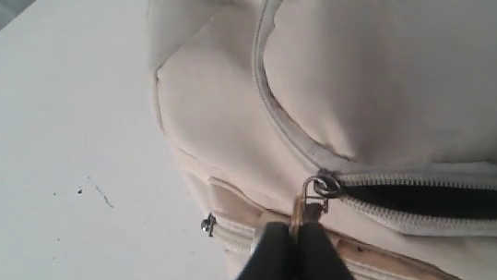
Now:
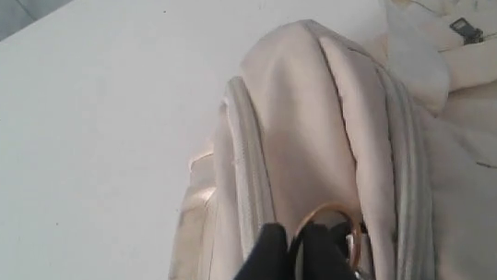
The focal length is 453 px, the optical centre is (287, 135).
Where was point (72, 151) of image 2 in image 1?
[104, 71]
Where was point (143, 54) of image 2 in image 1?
out of view
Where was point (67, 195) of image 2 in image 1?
[106, 104]
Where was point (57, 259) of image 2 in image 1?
[106, 152]
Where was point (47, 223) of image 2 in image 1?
[94, 127]
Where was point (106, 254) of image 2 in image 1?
[143, 142]
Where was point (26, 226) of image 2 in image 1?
[78, 133]
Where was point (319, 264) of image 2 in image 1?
on the gripper
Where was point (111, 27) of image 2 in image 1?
out of view
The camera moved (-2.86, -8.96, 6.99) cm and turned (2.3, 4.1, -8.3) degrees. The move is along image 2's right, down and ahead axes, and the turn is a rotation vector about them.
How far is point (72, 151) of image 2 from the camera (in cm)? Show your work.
Match in image 1: (104, 71)
Lens distortion: small
Without the rotation = (104, 71) rotated by (-2.3, -4.1, 8.3) degrees = (77, 59)
Disparity in y = 59 - 151 = -92 px
Pixels from centre = 59 - 135 = -76 px
Depth = (focal length * move down - pixels from centre * move ahead) / disparity = (453 * (-8.96) - (-76) * 6.99) / (-92) = (-4058.88 - (-531.24)) / (-92) = -3527.64 / (-92) = 38.3 cm
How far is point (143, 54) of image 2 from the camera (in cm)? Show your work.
Match in image 1: out of view, so can't triangulate
Estimated depth ~ 42.5 cm
